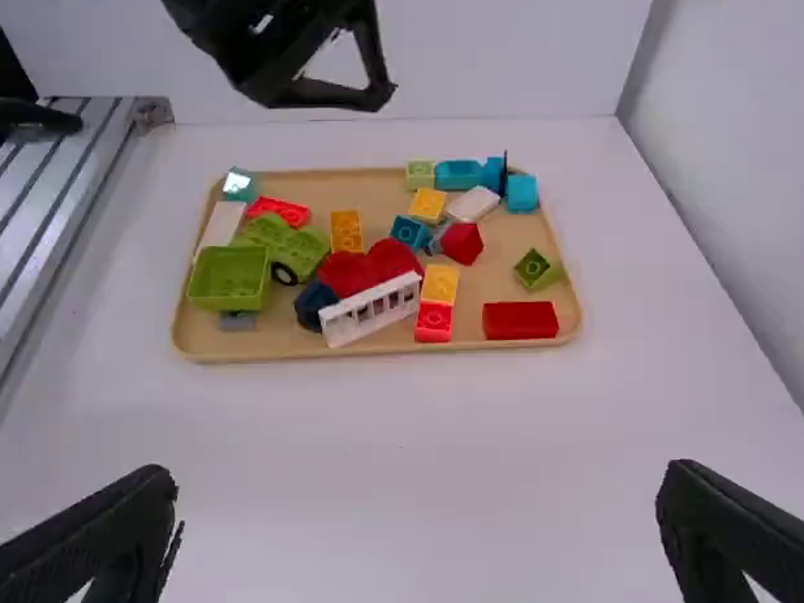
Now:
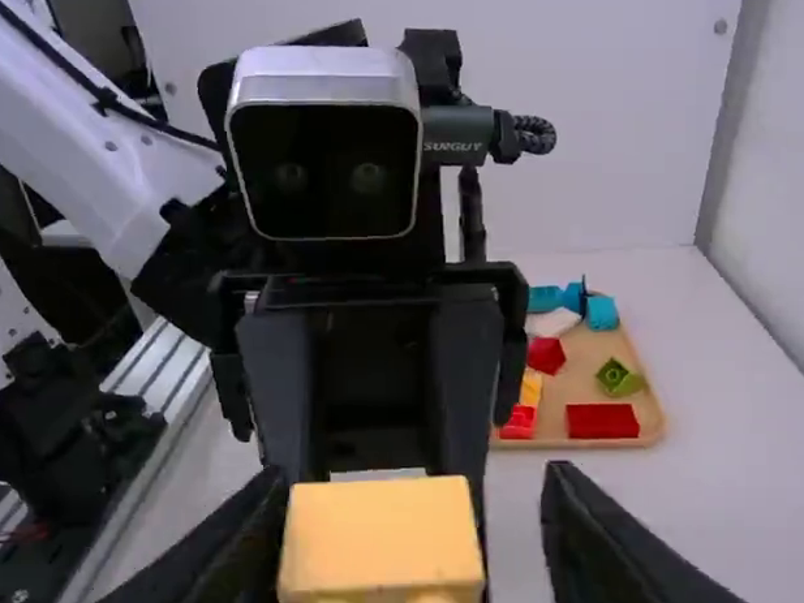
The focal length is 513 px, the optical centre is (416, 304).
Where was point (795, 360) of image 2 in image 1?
[702, 248]
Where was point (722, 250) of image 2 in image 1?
[644, 127]
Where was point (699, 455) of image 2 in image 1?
[612, 353]
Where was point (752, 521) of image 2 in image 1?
[657, 419]
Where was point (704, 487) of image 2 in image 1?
[616, 387]
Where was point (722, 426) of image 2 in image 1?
[635, 322]
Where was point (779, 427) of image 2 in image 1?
[687, 322]
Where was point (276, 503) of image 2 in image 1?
on the gripper
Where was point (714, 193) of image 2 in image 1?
[646, 58]
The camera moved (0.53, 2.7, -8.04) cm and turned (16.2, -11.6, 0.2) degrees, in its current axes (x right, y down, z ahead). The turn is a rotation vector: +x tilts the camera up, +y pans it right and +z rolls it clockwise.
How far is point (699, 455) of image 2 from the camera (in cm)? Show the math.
In image 1: (612, 353)
Lens distortion: small
With the camera's turn undone = (612, 353) rotated by (-16.2, 11.6, -0.2) degrees = (765, 522)
Shift in y = 522 - 455 = 67 px
Pixels from centre = 522 - 304 = 218 px
Depth = (focal length * move down - pixels from centre * move ahead) / shift = (513 * 2.7 - 218 * (-8.04)) / 67 = (1385.1 - (-1752.72)) / 67 = 3137.82 / 67 = 46.8 cm
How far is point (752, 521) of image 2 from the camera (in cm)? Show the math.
In image 1: (657, 419)
Lens distortion: small
With the camera's turn undone = (657, 419) rotated by (-16.2, 11.6, -0.2) degrees = (843, 616)
Shift in y = 616 - 521 = 95 px
Pixels from centre = 616 - 304 = 312 px
Depth = (focal length * move down - pixels from centre * move ahead) / shift = (513 * 2.7 - 312 * (-8.04)) / 95 = (1385.1 - (-2508.48)) / 95 = 3893.58 / 95 = 41.0 cm
